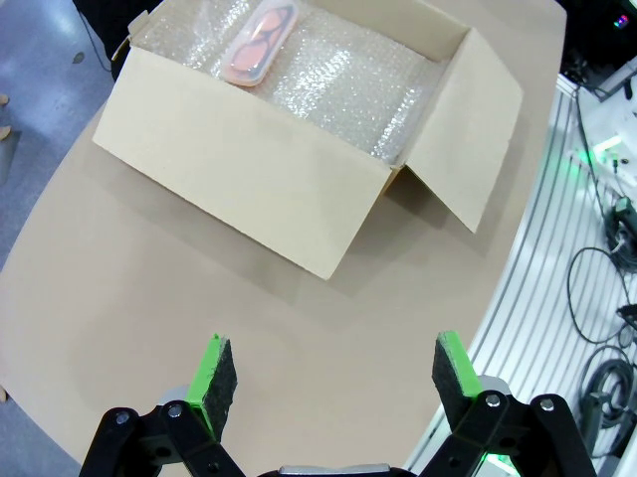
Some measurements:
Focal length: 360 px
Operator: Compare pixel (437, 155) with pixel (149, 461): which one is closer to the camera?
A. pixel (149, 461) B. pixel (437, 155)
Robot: A. pixel (149, 461)
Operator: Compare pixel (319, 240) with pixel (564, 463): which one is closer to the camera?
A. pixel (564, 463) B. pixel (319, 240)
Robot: A. pixel (564, 463)
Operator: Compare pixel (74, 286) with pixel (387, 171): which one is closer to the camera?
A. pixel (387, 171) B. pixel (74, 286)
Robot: A. pixel (387, 171)
